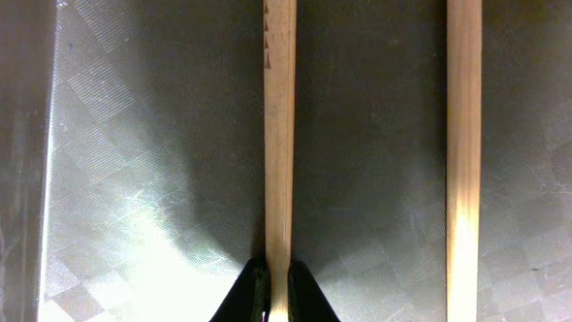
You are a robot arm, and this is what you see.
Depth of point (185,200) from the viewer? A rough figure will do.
Depth: 9cm.
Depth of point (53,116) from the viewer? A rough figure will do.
Depth: 8cm.
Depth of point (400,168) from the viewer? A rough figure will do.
Depth: 8cm.
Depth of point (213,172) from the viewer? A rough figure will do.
Depth: 8cm.
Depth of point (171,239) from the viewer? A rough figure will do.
Depth: 9cm.
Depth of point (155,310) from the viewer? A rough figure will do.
Depth: 10cm.
